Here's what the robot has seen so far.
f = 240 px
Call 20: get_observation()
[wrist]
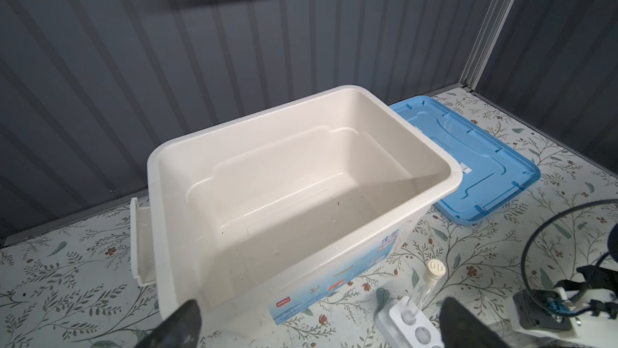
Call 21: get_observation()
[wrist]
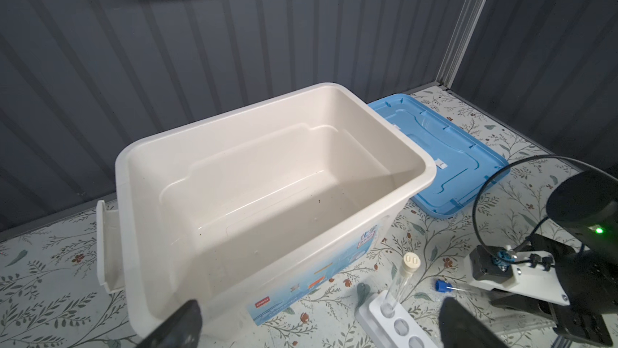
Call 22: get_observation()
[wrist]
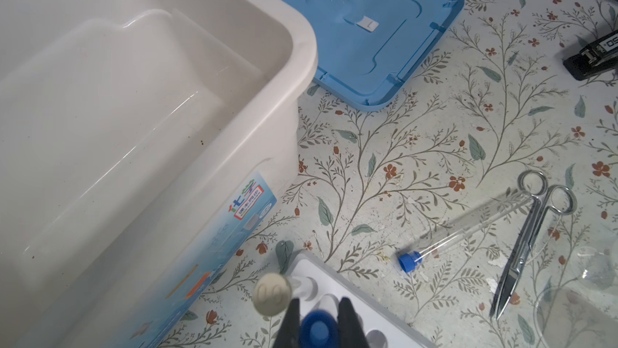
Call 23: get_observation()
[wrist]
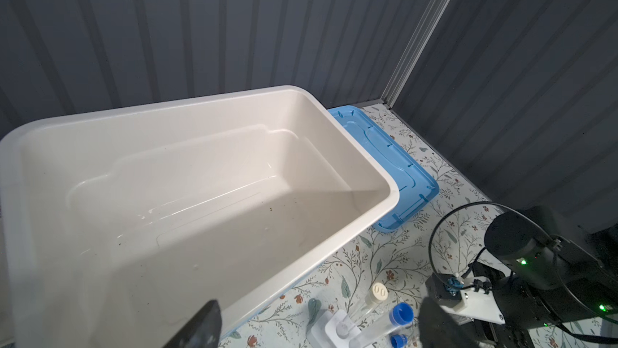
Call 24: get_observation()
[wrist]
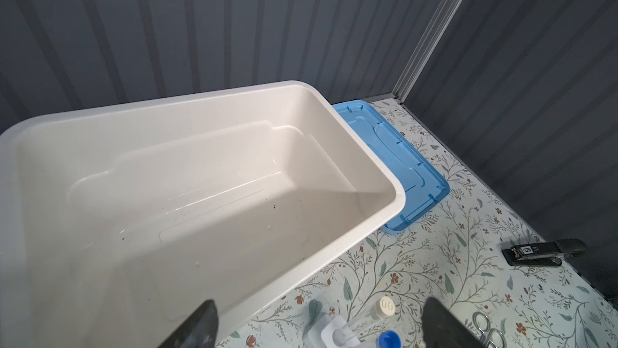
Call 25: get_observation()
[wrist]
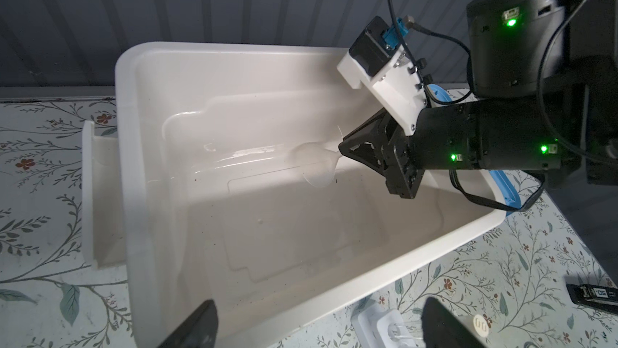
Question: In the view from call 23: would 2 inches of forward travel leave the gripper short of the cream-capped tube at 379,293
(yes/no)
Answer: Yes.

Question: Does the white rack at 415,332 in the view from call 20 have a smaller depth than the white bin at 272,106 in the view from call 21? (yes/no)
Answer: Yes.

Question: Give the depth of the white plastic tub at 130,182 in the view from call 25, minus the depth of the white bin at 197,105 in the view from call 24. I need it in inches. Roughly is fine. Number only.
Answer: -5

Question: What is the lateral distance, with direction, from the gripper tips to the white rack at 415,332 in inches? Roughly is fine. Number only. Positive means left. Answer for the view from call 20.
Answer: -5

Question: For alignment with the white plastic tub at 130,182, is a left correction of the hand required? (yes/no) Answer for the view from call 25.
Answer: Yes.

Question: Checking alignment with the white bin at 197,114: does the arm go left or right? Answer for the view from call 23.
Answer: left

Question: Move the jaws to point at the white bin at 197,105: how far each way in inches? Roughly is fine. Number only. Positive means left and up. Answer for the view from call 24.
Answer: 6, 1

